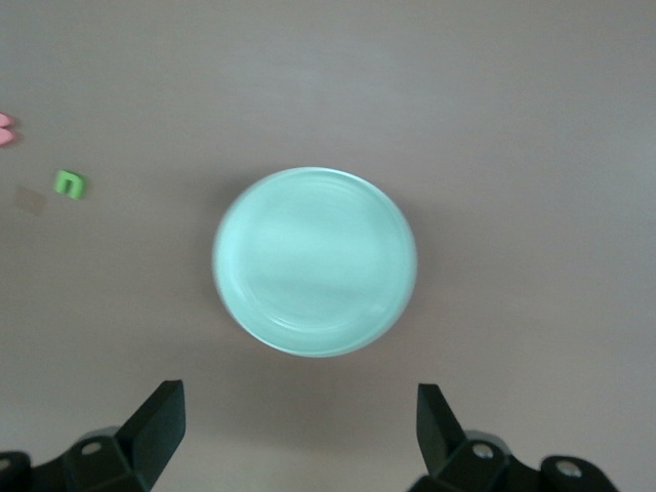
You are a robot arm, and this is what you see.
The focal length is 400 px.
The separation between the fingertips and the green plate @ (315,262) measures 258 millimeters.
